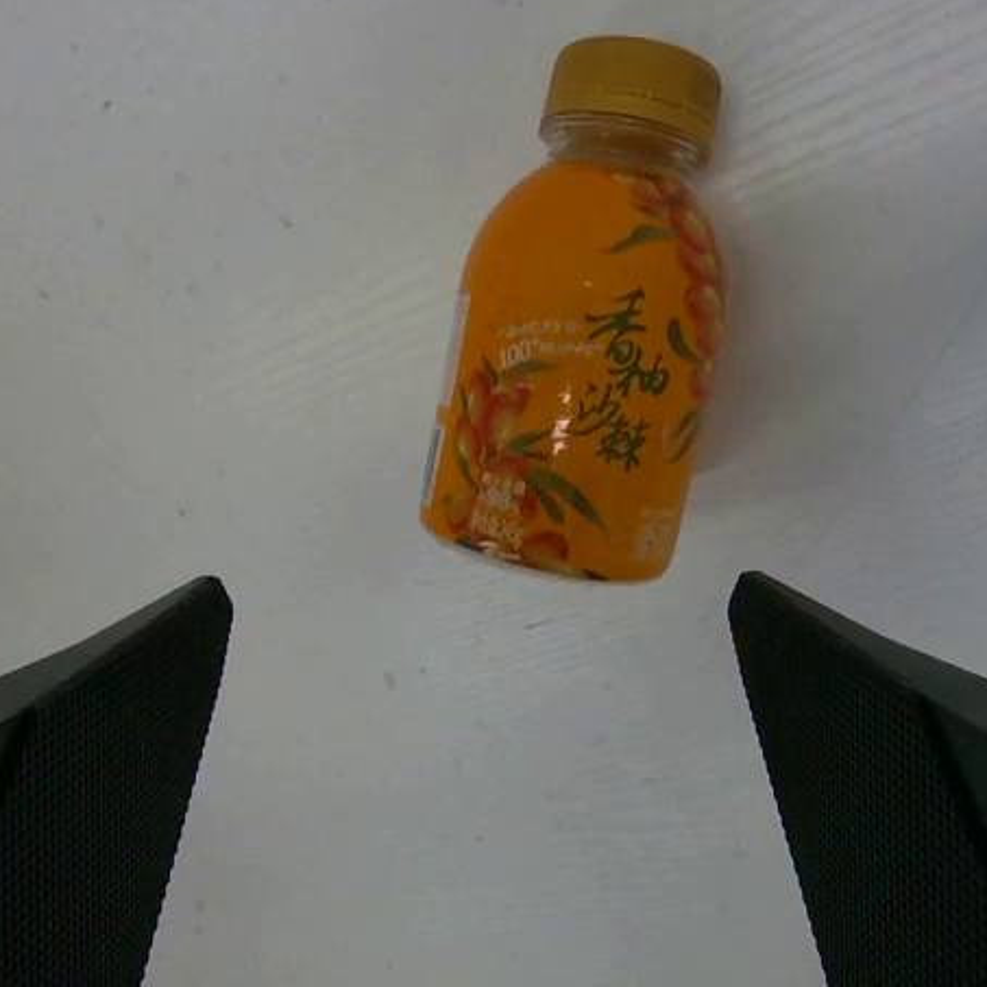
[INFO] the orange bottle located at 593,288 length estimate: 12 cm
[INFO] the orange bottle located at 593,288 span across: 6 cm
[INFO] depth to the orange bottle located at 593,288: 18 cm
